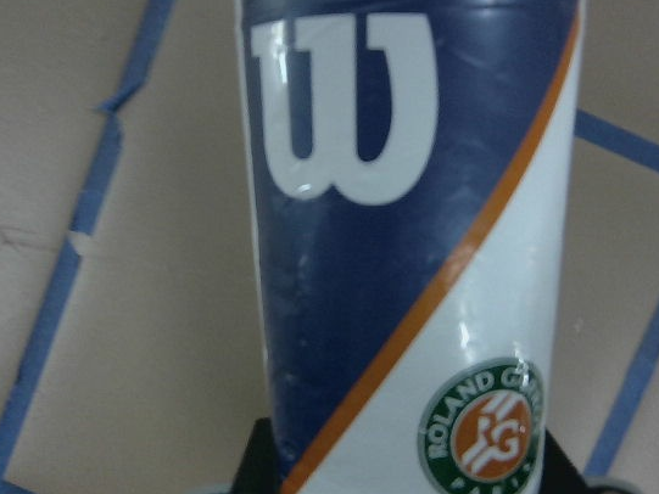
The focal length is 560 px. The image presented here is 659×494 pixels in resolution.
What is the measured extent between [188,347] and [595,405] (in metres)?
0.171

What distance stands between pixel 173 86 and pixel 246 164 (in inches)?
1.65

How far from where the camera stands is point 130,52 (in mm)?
226

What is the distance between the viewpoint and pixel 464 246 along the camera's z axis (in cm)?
9.8

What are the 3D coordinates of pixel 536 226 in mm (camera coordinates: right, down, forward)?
(38, -4, 100)

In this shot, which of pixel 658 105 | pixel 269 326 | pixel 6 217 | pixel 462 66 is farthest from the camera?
pixel 6 217

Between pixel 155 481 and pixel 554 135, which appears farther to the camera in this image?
pixel 155 481

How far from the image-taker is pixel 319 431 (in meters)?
0.112

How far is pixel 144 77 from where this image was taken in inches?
8.91

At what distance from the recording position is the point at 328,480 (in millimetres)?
114

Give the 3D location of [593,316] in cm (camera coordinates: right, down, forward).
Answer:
(10.8, 2.9, 22.6)

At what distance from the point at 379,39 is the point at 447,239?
0.118 feet

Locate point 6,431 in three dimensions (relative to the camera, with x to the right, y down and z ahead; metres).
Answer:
(-0.136, 0.078, 0.246)

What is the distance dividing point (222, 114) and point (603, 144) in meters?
0.152

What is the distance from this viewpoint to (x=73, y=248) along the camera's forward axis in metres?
0.235

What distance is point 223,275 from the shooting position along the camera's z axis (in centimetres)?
23.3

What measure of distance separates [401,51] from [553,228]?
0.140 feet

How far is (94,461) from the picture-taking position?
0.803 ft

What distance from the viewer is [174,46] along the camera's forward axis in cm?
22.4

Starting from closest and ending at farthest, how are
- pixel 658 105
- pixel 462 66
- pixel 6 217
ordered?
pixel 462 66, pixel 658 105, pixel 6 217

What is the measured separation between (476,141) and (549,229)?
0.022 m

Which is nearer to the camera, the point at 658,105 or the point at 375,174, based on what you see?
the point at 375,174

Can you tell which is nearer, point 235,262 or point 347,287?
point 347,287
